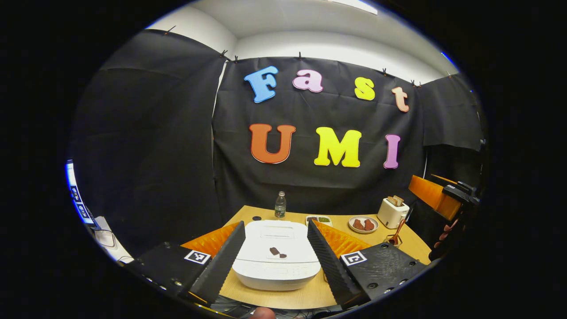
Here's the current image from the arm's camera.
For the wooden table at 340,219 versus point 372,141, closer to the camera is the wooden table at 340,219.
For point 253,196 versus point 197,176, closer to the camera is point 197,176.
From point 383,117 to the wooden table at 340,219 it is 869 millimetres.
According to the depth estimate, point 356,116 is 862 millimetres from the camera.
